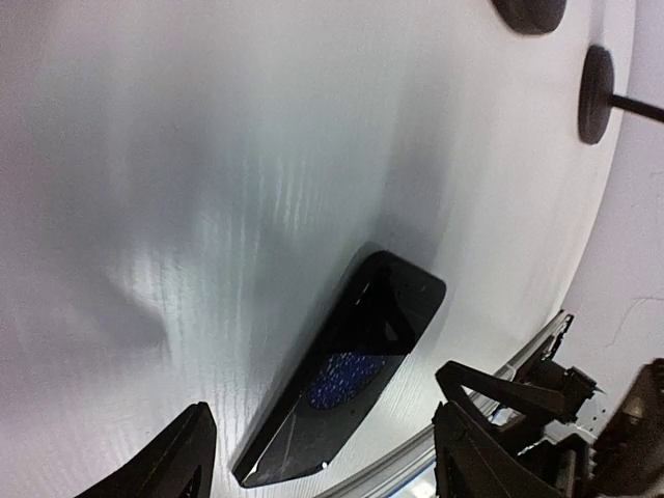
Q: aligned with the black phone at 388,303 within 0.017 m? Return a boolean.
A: false
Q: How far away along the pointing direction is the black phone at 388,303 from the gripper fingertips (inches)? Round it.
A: The black phone at 388,303 is 3 in ahead.
